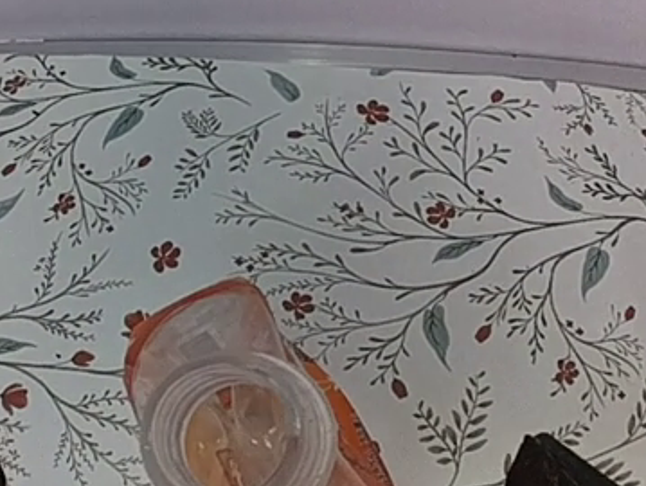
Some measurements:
Prompt: distance from camera to the point at column 143, row 476? (Unit: cm)
Response: 26.0

Prompt: How far is the point at column 582, row 220 from the point at column 330, row 353? (Unit: cm)
Response: 15.9

Prompt: How much distance separates the camera from the point at column 582, row 220? (Unit: cm)
Response: 32.5

Prompt: What's the range from the camera to the point at column 436, row 258? (Unit: cm)
Response: 31.4

Prompt: I want to know how far the point at column 330, row 353 is from the camera. (Unit: cm)
Response: 29.1

